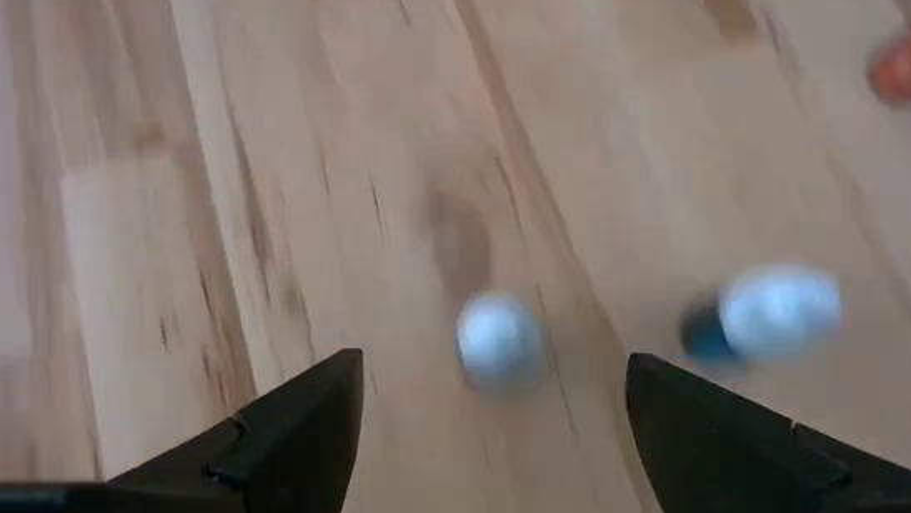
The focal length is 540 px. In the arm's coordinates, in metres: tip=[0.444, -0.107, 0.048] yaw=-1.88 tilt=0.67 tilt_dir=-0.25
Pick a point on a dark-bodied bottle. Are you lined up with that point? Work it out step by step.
Dark-bodied bottle: pixel (761, 315)
Where the gripper would land if lowered vertically: (506, 380)
Error right in the picture: about 0.052 m
Error up in the picture: about 0.012 m
Picture right, in the arm's axes = (cos(yaw), sin(yaw)) = (cos(-1.88), sin(-1.88)) = (-0.304, -0.953)
Picture up, in the arm's axes = (-sin(yaw), cos(yaw)) = (0.953, -0.304)
Move = error right * picture right + error up * picture up = 0.052 * (-0.304, -0.953) + 0.012 * (0.953, -0.304) = (-0.004, -0.053) m
Goal = tip + move = (0.444, -0.107) + (-0.004, -0.053) = (0.440, -0.160) m
Distance to move = sqrt((-0.004)^2 + (-0.053)^2) = 0.053 m
Lined up (within 0.02 m)? 0.053 >= 0.02, so no
